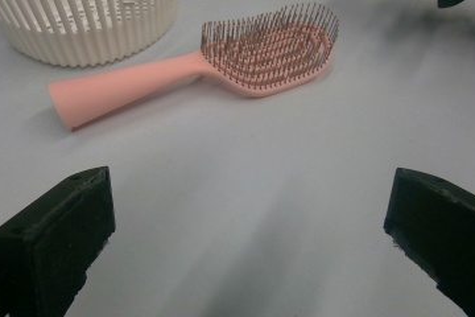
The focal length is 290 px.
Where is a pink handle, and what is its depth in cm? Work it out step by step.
Location: (87, 95)
Endpoints: (56, 108), (176, 56)
Apparent size = √((176 - 56)² + (108 - 56)²) = 131 px
Physical size ≈ 8.5 cm
Distance from the camera = focal length · physical size / apparent size = 290 · 8.5 / 131 = 18.8 cm
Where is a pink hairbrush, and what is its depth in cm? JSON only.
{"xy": [264, 52], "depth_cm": 23.9}
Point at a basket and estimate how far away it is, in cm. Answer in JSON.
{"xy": [73, 33], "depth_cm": 19.5}
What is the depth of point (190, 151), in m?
0.189
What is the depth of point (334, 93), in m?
0.240
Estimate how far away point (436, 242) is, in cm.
7.3
